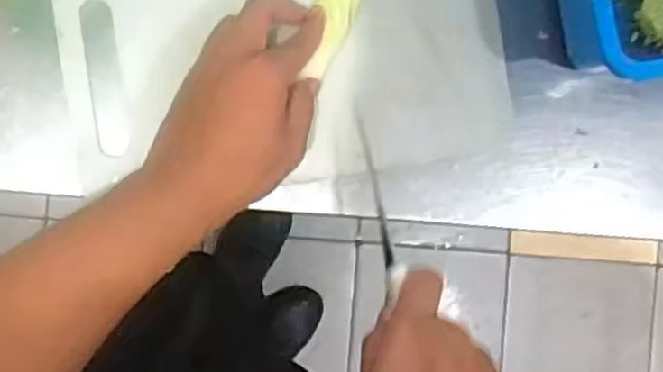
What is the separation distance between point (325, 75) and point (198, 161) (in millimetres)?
148

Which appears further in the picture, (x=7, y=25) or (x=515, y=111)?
(x=515, y=111)

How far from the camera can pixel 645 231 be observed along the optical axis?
1.921 ft

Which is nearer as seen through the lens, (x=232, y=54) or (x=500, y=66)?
(x=232, y=54)

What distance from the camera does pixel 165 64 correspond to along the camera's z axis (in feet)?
1.726

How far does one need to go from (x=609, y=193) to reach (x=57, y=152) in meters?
0.420

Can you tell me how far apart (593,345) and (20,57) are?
50.44 inches

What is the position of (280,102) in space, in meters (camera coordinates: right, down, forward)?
(-0.033, -0.053, 0.458)

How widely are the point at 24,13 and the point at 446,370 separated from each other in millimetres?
381

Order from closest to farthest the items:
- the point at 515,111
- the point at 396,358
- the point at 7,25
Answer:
the point at 396,358 < the point at 7,25 < the point at 515,111

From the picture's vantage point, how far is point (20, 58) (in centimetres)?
51.0

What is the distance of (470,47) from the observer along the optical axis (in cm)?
55.1

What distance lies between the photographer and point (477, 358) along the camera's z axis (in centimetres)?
43.9

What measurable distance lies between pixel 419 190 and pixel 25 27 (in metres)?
0.314

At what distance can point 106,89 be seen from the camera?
522 mm

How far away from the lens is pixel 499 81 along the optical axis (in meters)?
0.556

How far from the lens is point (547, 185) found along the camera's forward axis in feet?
1.864

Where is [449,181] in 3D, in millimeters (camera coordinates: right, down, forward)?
(88, -3, 553)

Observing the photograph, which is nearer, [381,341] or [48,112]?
[381,341]

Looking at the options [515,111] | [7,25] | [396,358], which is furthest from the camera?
[515,111]

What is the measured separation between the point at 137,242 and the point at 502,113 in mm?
302

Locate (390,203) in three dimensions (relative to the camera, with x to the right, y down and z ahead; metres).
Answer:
(0.042, 0.013, 0.537)

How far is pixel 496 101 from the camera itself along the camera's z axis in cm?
55.6
